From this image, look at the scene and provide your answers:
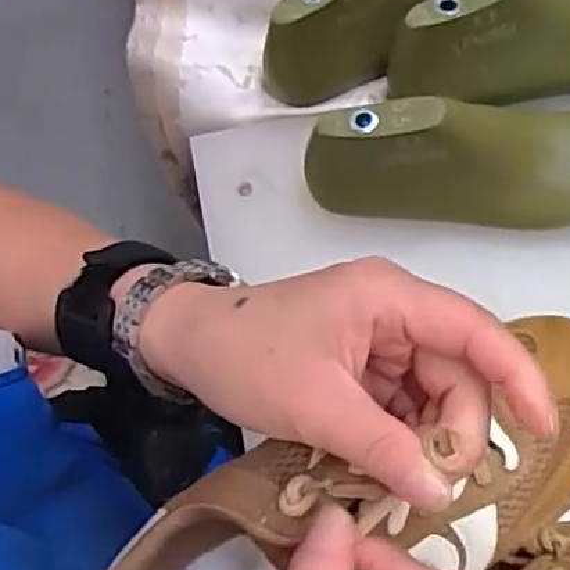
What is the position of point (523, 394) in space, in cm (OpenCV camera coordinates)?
(6.9, 3.2, 23.2)

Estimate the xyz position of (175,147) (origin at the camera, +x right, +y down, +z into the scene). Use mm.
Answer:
(-83, -104, 630)

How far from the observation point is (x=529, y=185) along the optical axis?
1.688 ft

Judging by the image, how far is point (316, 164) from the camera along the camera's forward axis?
51.2 cm

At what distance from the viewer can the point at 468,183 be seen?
51.4cm

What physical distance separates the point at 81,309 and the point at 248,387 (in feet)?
0.293

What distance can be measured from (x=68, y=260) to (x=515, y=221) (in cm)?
30.3

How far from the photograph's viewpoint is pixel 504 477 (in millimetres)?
297

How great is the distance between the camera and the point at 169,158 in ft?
2.135

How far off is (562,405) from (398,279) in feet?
0.344

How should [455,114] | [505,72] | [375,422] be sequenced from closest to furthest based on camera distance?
[375,422], [455,114], [505,72]

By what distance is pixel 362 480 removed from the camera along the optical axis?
0.952 ft

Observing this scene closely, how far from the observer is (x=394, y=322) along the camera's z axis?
0.822ft

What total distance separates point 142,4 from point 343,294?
0.417 metres

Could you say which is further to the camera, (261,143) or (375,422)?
(261,143)

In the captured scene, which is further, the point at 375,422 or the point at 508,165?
the point at 508,165

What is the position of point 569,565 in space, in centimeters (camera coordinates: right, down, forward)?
(14.8, 14.5, 41.0)

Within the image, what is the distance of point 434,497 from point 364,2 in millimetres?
384

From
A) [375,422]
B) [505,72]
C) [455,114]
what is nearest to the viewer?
[375,422]

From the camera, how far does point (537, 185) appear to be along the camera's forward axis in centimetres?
51.5

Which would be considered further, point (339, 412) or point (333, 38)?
point (333, 38)

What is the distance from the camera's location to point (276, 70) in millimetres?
572

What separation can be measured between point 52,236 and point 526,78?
13.65 inches
